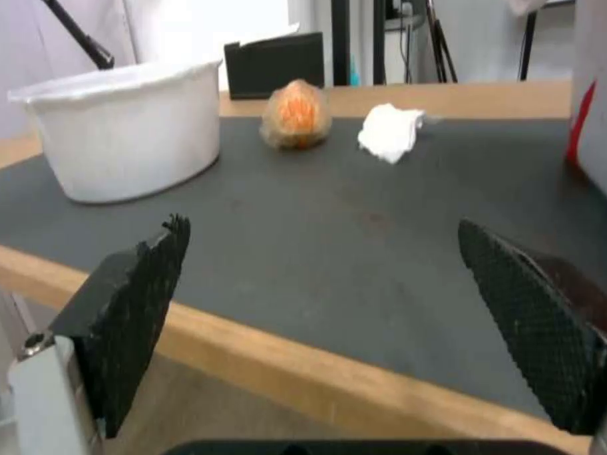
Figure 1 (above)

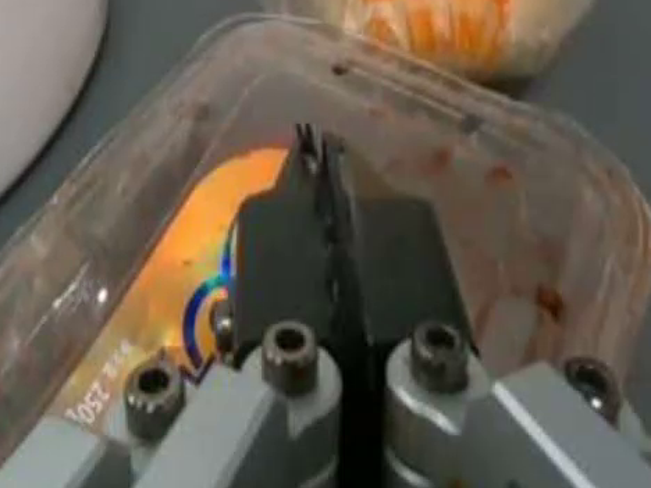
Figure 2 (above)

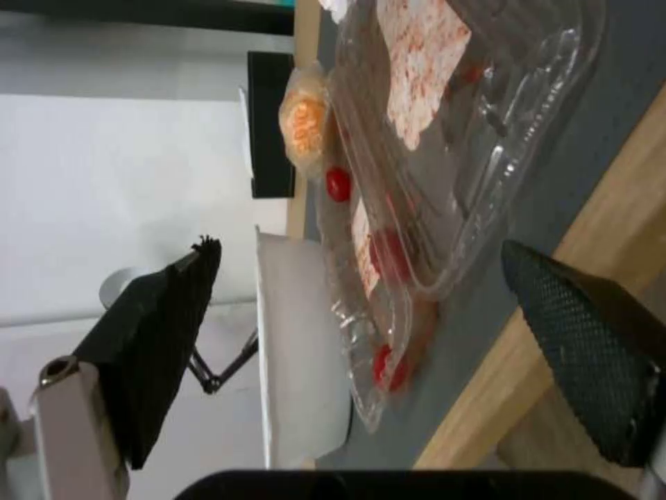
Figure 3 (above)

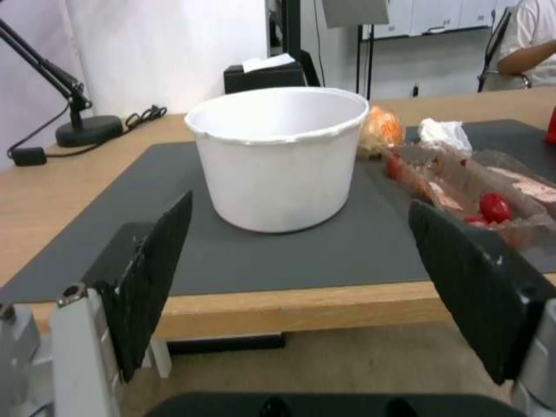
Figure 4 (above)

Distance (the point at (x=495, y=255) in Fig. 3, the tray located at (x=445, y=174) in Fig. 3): 46 millimetres.
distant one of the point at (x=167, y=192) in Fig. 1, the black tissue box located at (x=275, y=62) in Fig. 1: The black tissue box located at (x=275, y=62) in Fig. 1.
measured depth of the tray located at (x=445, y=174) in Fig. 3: 174 millimetres.
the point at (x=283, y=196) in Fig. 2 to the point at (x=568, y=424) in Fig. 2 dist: 61 millimetres.
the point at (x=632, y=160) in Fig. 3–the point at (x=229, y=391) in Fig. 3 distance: 1367 millimetres.
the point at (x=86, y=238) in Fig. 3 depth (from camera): 855 millimetres.
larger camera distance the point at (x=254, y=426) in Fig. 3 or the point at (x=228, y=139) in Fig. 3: The point at (x=254, y=426) in Fig. 3.
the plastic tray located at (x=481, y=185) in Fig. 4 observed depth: 333 millimetres.
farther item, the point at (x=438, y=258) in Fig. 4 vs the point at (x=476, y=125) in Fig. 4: The point at (x=476, y=125) in Fig. 4.
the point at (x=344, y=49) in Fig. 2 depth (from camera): 179 millimetres.
